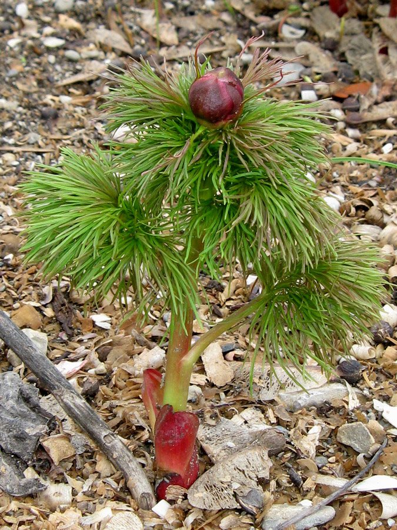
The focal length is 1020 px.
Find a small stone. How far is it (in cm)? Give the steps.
Location: (356, 437)
Edge pixels: (339, 427), (373, 447)
Apparent size = sqrt((373 - 339)**2 + (447 - 427)**2) = 39 px
True size ~ 1.7 cm
Distance = focal length * true size / apparent size = 1020 * 1.7 / 39 = 44.5 cm
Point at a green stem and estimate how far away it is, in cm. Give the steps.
Location: (184, 329)
Edge pixels: (173, 408), (205, 182)
Apparent size = sqrt((205 - 173)**2 + (408 - 182)**2) = 228 px
True size ~ 8.6 cm
Distance = focal length * true size / apparent size = 1020 * 8.6 / 228 = 38.5 cm
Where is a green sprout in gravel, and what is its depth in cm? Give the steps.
Location: (204, 226)
Edge pixels: (116, 74), (293, 374)
Apparent size = sqrt((293 - 116)**2 + (374 - 74)**2) = 348 px
True size ~ 12.1 cm
Distance = focal length * true size / apparent size = 1020 * 12.1 / 348 = 35.5 cm
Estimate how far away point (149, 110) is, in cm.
35.2
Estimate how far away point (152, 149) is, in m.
0.343
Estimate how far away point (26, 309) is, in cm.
48.7
